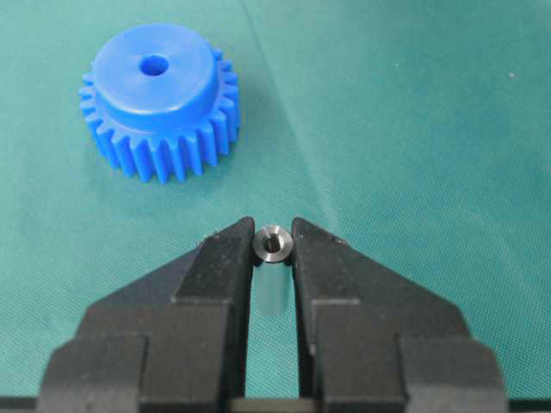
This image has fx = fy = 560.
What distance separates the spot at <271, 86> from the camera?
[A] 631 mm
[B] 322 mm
[B]
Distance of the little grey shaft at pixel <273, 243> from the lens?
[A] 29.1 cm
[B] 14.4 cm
[B]
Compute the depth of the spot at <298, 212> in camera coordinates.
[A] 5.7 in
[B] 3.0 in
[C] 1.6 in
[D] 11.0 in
[D]
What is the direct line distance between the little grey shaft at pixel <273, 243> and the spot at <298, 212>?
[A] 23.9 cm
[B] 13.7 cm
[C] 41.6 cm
[B]
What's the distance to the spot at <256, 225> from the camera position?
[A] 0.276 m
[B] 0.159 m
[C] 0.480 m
[A]
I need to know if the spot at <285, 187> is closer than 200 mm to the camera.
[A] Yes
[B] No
[B]
